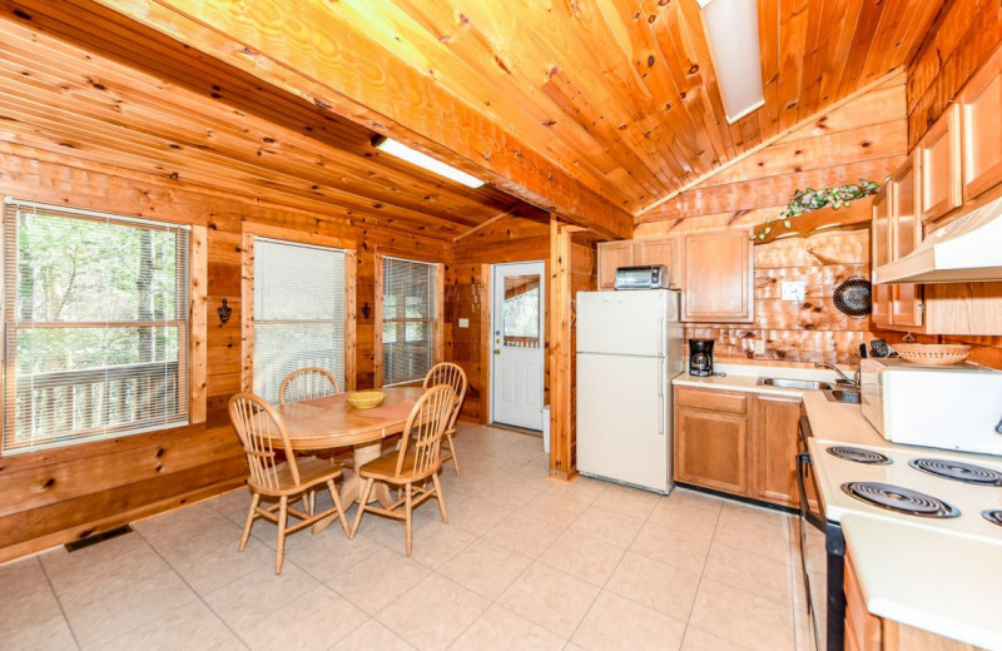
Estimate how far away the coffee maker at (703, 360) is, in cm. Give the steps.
Opposite edges: (701, 338), (701, 377)
True span ~ 31.9 cm
Span in pixels = 377 - 338 = 39 px
Focal length ~ 400 px
Depth = focal length * true span / span in pixels = 400 * 31.9 / 39 = 327.2 cm
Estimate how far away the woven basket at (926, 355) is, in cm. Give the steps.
Opposite edges: (892, 348), (971, 350)
True span ~ 34.7 cm
Span in pixels = sqrt((971 - 892)**2 + (350 - 348)**2) = 79 px
Depth = focal length * true span / span in pixels = 400 * 34.7 / 79 = 175.7 cm
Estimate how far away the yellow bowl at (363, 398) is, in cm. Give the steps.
Opposite edges: (346, 400), (385, 397)
True span ~ 27.6 cm
Span in pixels = sqrt((385 - 346)**2 + (400 - 397)**2) = 39 px
Depth = focal length * true span / span in pixels = 400 * 27.6 / 39 = 283.1 cm
